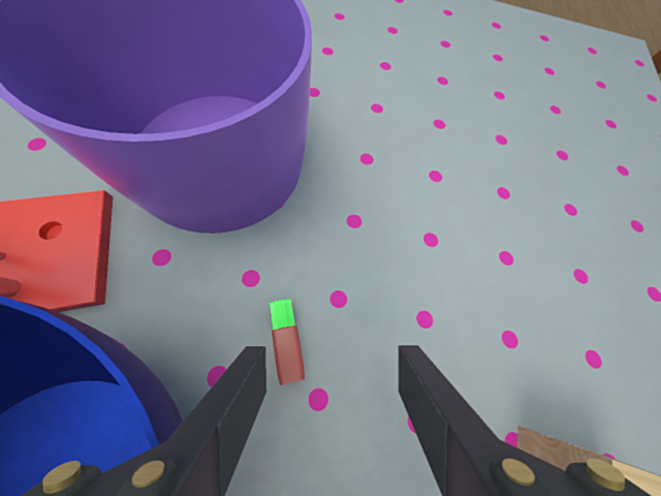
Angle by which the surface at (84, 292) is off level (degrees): 0
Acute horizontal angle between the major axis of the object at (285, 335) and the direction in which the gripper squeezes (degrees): 78
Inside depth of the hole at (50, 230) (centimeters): 0.5
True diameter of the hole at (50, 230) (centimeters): 1.2
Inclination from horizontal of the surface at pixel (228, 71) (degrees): 85
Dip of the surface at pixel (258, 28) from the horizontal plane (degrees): 89
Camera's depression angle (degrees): 68
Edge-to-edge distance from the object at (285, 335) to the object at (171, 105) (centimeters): 5.2
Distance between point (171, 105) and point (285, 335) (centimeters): 18.4
